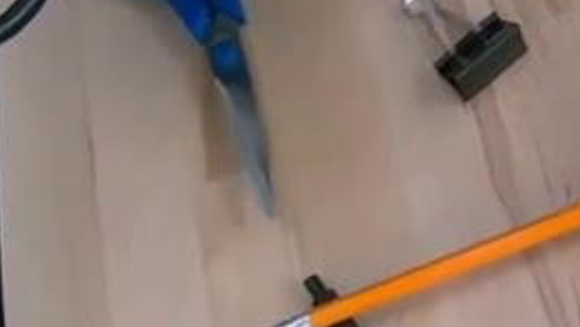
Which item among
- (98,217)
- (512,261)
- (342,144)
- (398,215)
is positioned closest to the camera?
(512,261)

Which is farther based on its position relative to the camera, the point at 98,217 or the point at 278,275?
the point at 98,217

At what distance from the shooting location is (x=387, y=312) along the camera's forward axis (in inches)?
10.20

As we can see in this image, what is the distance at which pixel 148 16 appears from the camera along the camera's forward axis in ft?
1.192

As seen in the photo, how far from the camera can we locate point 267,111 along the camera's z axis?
31.5cm

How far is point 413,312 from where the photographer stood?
255 mm

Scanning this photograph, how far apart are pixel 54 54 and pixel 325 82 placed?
0.471ft

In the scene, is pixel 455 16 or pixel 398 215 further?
pixel 455 16

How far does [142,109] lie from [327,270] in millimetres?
121

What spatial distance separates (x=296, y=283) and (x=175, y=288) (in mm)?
53

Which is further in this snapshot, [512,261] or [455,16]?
[455,16]

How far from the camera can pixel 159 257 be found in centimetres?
30.9

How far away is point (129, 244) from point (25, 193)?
2.51 inches

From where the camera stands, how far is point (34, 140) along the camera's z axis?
36.1cm

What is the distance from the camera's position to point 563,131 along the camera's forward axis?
259 millimetres

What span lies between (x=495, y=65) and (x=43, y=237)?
8.19 inches

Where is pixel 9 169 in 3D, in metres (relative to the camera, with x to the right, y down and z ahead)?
(-0.126, 0.004, 0.361)

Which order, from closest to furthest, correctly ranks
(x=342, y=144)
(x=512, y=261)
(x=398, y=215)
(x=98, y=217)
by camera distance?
(x=512, y=261) < (x=398, y=215) < (x=342, y=144) < (x=98, y=217)

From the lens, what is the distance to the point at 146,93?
1.133ft

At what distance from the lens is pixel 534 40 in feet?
0.914

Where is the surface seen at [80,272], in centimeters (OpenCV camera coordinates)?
(-8.7, 4.7, 32.1)

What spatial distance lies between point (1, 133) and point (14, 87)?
0.024 meters

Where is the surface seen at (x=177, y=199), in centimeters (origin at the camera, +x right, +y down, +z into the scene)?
(-4.6, 1.6, 31.6)
